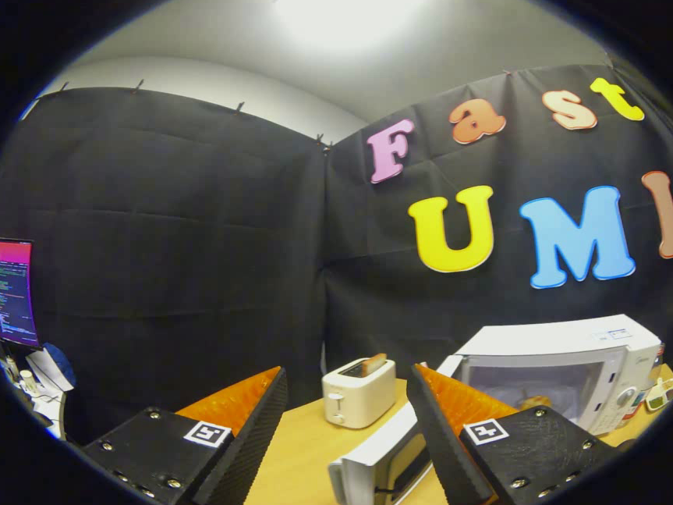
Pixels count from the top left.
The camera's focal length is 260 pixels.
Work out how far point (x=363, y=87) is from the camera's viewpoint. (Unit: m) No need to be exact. 1.91
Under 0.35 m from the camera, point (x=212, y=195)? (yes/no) no
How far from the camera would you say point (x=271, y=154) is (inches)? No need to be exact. 42
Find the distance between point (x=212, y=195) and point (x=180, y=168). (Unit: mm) 183
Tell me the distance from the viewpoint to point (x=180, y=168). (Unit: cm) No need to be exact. 78
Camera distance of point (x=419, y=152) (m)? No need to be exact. 0.91
